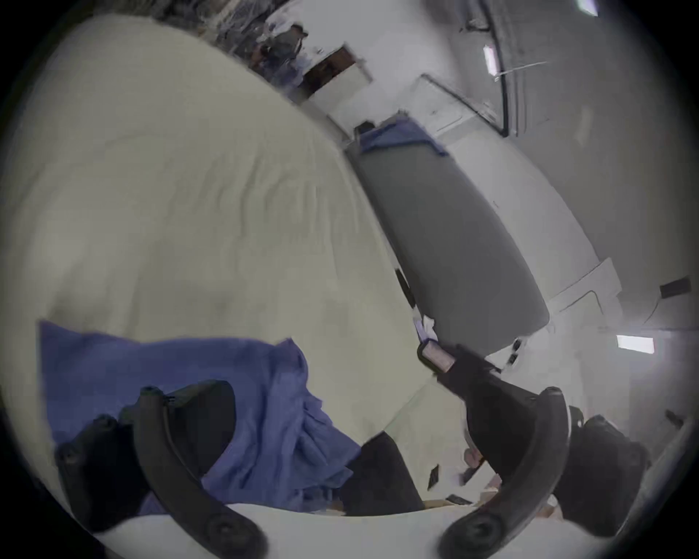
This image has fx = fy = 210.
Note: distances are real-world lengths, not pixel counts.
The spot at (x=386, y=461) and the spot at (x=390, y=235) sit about 893 millimeters from each other.
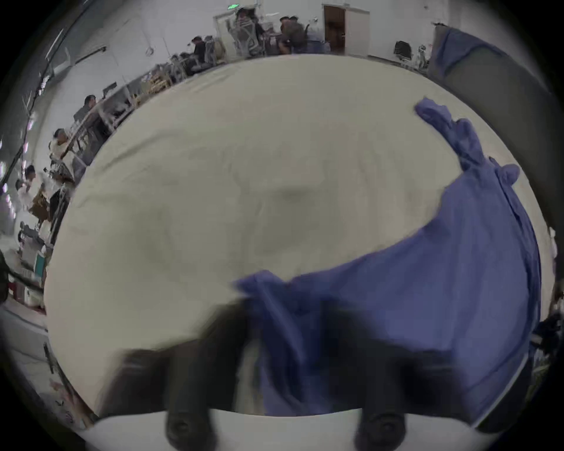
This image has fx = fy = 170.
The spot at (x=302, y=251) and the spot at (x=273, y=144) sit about 136 millimeters from each other.
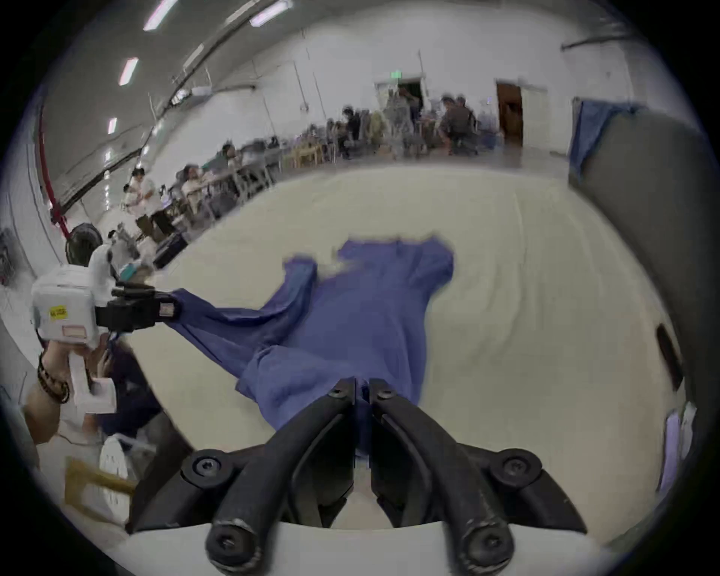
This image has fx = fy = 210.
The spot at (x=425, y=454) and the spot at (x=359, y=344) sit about 232 millimeters from each other.
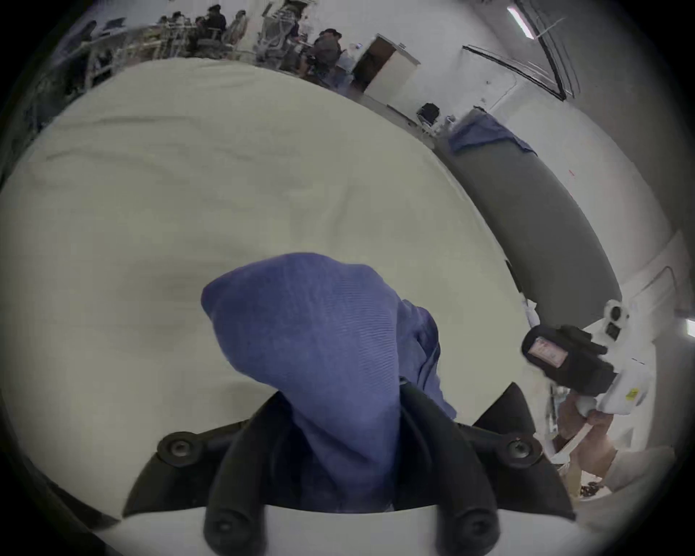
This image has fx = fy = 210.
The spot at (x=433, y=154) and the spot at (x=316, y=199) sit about 1277 millimeters from each other.
